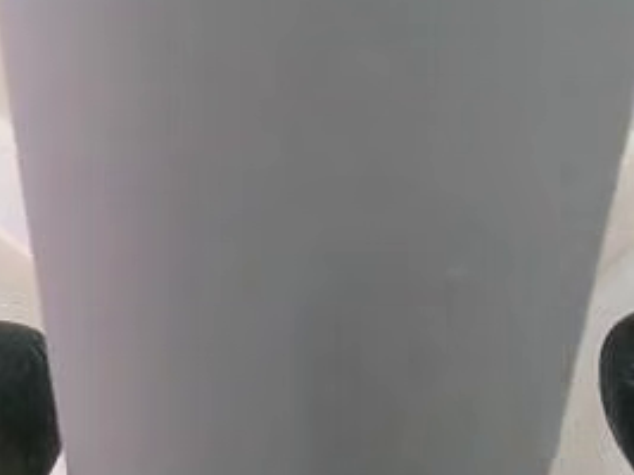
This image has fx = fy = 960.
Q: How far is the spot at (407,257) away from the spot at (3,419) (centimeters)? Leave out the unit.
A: 4.0
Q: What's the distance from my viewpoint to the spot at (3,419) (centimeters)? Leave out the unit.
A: 7.6
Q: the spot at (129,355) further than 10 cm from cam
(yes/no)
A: no
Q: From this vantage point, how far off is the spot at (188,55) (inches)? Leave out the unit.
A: 2.0
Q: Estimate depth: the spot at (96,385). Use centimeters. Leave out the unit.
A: 6.5
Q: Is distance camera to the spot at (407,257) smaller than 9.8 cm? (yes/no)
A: yes
